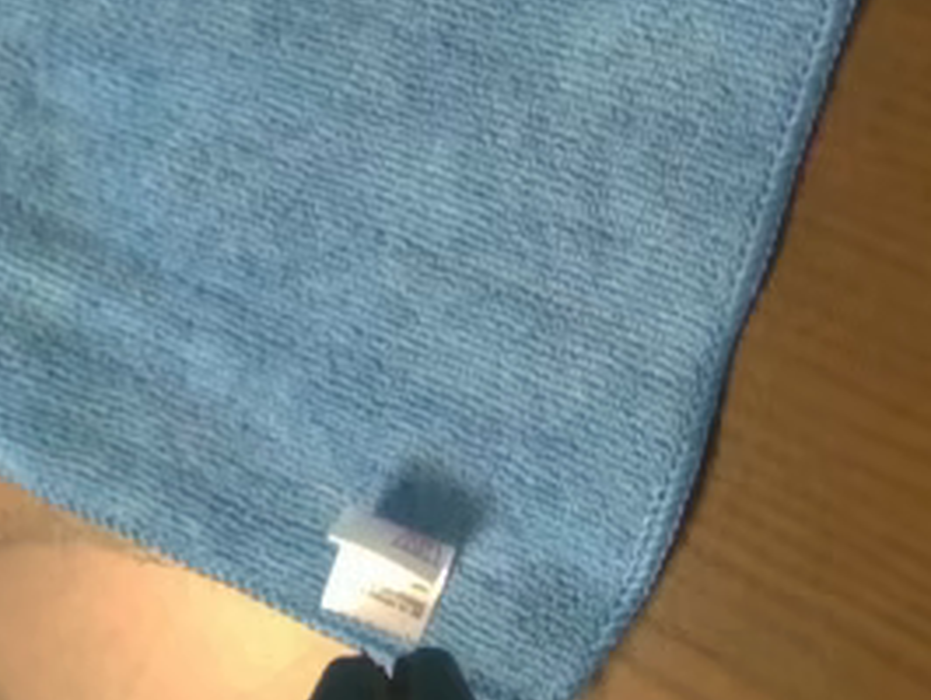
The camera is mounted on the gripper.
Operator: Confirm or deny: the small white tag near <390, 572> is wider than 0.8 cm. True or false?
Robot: true
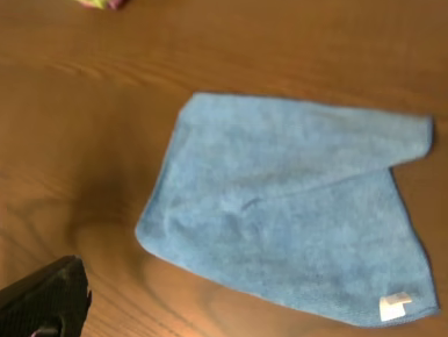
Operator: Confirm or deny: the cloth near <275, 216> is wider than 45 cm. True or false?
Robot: false
